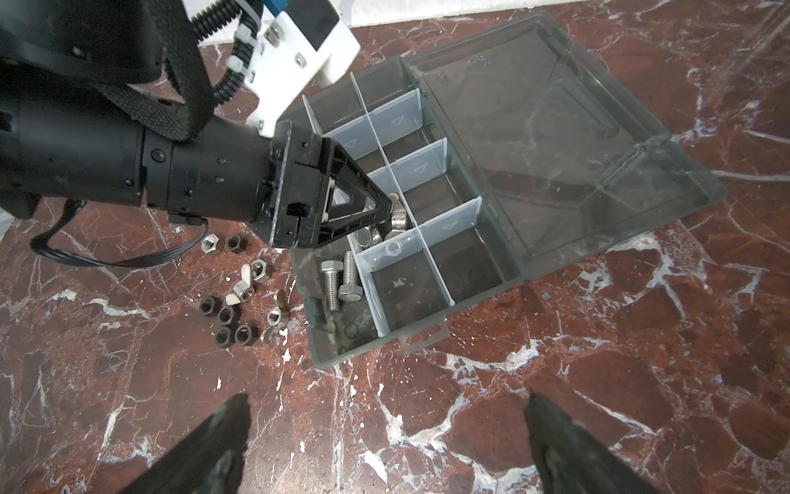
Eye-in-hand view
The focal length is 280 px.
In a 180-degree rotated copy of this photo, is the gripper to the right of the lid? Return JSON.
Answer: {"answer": "yes"}
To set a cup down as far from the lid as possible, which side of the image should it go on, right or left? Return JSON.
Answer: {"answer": "left"}
